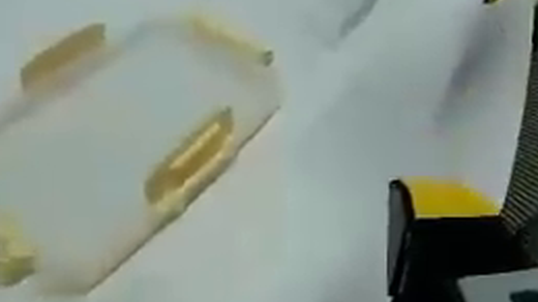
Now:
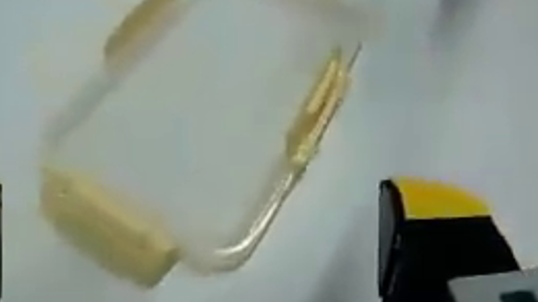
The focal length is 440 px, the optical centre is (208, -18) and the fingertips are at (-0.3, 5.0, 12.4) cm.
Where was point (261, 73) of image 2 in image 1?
[162, 125]
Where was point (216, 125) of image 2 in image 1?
[104, 164]
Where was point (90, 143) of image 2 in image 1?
out of view
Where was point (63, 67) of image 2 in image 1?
out of view
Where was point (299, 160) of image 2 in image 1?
[161, 210]
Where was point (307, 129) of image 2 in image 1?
[172, 183]
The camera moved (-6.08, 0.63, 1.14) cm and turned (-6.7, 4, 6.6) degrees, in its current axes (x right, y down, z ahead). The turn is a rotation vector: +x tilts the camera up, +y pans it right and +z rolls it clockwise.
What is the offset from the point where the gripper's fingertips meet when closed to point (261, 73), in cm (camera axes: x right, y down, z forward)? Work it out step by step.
In image 1: (162, 125)
Lens distortion: small
Corrected for the turn = (162, 125) rotated by (6.7, -4, -6.6) degrees = (146, 77)
Parallax in x = 146 − 261 = -115 px
Pixels from centre = 146 − 208 = -62 px
Depth = (focal length × move right − pixels from centre × move ahead) ÷ parallax = (440 × (-6.08) − (-62) × 1.14) ÷ (-115) = (-2675.2 − (-70.68)) ÷ (-115) = -2604.52 ÷ (-115) = 22.6 cm
Right of the camera = (x − centre x) × depth ÷ focal length = (261 − 208) × 22.6 ÷ 440 = 2.7 cm
Down from the camera = (y − centre y) × depth ÷ focal length = (73 − (-18)) × 22.6 ÷ 440 = 4.7 cm
From the fingertips = (right, down, depth) − fingertips = (2.7, 4.7, 22.6) − (-0.3, 5.0, 12.4) = (3.0, -0.3, 10.2) cm
Between the fingers? no
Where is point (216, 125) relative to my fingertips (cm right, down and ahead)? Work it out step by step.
In image 1: (104, 164)
Lens distortion: noticeable, but triangulation still works here
Corrected for the turn = (104, 164) rotated by (6.7, -4, -6.6) degrees = (94, 121)
Parallax in x = 94 − 216 = -122 px
Pixels from centre = 94 − 208 = -114 px
Depth = (focal length × move right − pixels from centre × move ahead) ÷ parallax = (440 × (-6.08) − (-114) × 1.14) ÷ (-122) = (-2675.2 − (-129.96)) ÷ (-122) = -2545.24 ÷ (-122) = 20.9 cm
Right of the camera ≈ 0.4 cm
Down from the camera ≈ 7.0 cm
From the fingertips = (right, down, depth) − fingertips = (0.4, 7.0, 20.9) − (-0.3, 5.0, 12.4) = (0.7, 2.0, 8.5) cm
Between the fingers? no
